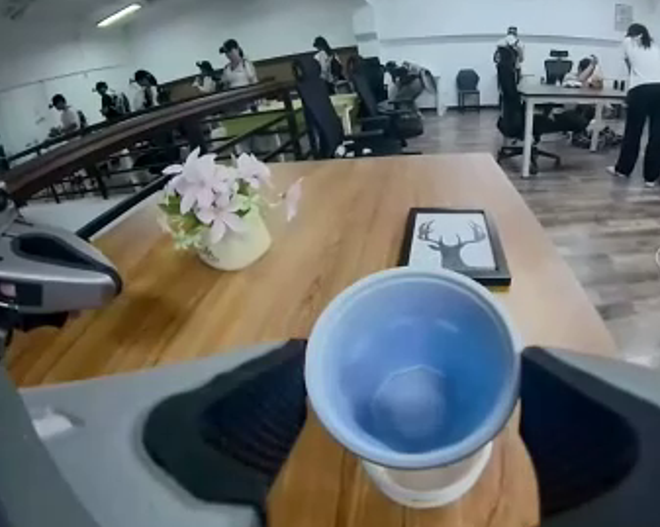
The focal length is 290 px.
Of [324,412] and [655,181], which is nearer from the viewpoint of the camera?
[324,412]

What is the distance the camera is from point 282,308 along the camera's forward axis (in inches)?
16.05

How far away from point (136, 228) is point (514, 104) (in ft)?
8.937

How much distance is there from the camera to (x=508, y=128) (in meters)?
2.138

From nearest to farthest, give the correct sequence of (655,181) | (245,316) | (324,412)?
(324,412) → (245,316) → (655,181)

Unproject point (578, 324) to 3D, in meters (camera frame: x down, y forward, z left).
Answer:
(0.085, 0.265, -0.274)

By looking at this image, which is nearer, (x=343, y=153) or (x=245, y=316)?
(x=245, y=316)

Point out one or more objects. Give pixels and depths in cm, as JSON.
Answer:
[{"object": "blue cup", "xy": [412, 383], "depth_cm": 11.2}]

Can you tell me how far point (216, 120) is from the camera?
2421 mm

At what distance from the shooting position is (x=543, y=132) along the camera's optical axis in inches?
79.13

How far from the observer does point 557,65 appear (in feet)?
10.979

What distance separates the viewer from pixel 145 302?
467 mm

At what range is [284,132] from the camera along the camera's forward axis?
2.339 meters

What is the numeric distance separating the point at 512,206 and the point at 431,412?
1.692ft

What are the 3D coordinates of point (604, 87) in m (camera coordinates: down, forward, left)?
(-1.718, 1.804, -2.740)

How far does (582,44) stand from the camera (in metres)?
3.056

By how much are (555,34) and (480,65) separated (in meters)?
1.581

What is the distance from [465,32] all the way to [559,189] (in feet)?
12.673
